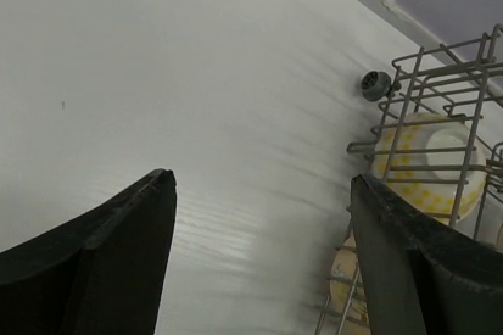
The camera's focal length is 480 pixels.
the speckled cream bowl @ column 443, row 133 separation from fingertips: 13in.
